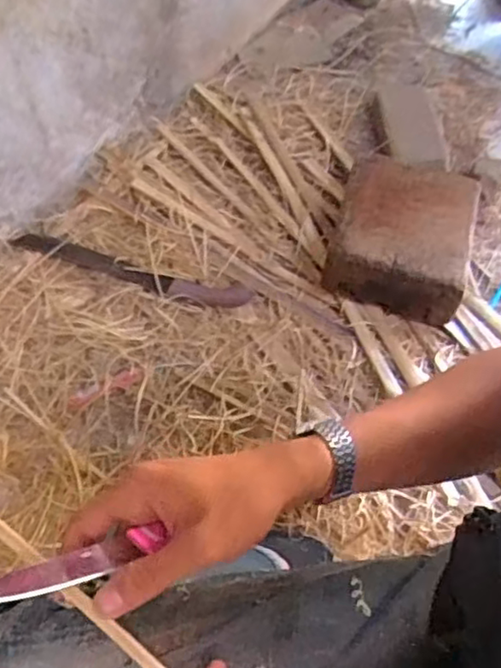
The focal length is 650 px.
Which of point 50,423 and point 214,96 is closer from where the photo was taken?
point 50,423

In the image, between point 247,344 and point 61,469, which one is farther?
point 247,344

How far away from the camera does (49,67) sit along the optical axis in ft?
3.425

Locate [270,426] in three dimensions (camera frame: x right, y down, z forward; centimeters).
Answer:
(2.8, 13.4, 93.2)

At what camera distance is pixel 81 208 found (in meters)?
1.161

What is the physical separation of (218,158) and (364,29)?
52.3 centimetres

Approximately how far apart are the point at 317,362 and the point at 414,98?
622 mm

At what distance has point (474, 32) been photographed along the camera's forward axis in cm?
142.0

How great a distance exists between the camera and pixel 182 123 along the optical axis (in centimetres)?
126.3

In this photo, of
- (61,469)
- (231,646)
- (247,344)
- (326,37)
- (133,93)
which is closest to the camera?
(231,646)

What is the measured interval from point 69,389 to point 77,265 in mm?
238

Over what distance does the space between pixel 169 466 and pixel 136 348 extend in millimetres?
604

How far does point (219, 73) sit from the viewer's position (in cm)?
137.0

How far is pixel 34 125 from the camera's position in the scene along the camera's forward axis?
107.5 cm

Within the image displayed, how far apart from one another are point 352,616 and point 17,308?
0.789m

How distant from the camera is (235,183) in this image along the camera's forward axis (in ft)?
3.869

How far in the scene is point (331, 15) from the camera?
1.469 meters

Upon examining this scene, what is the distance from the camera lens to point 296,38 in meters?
1.428

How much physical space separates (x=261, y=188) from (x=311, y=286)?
22.5 cm

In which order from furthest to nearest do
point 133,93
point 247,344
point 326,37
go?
point 326,37
point 133,93
point 247,344

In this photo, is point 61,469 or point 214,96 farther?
point 214,96

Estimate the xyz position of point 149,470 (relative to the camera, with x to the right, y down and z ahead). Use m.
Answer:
(-0.061, 0.083, 0.396)

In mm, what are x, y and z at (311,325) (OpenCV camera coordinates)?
(95, -12, 1017)
